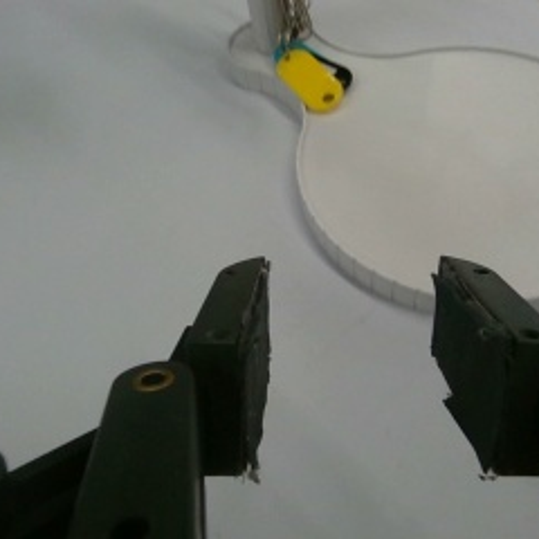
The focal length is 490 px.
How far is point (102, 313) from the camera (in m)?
0.22
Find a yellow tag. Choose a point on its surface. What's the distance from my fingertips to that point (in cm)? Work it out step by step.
Where the fingertips would meet: at (349, 306), depth ~ 11.2 cm
Yellow tag: at (306, 75), depth ~ 27.1 cm
Ahead = object depth - fingertip depth = 27.1 - 11.2 = 15.9 cm
Right of the fingertips ~ -1.1 cm
Down from the fingertips ~ -11.7 cm
Total distance = sqrt(ahead**2 + right**2 + down**2) = sqrt(15.9**2 + (-1.1)**2 + (-11.7)**2) = 19.8 cm
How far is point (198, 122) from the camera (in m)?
0.29
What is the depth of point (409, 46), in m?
0.30
